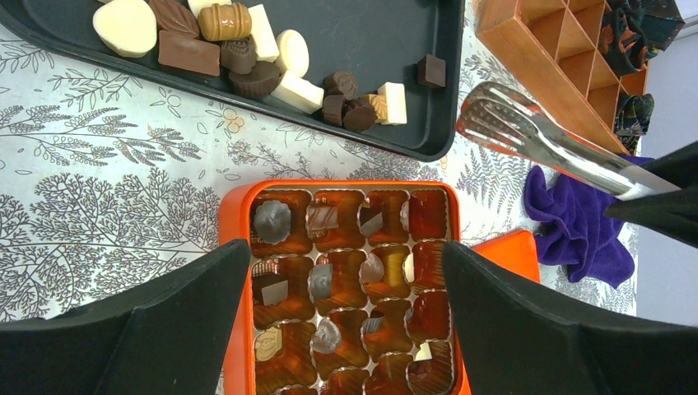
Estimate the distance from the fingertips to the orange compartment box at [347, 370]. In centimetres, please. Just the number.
14.5
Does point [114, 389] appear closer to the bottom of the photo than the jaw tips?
yes
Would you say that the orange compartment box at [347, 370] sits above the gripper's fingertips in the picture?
no
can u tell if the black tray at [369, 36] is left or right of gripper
right
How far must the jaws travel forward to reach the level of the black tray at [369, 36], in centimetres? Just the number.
24.3
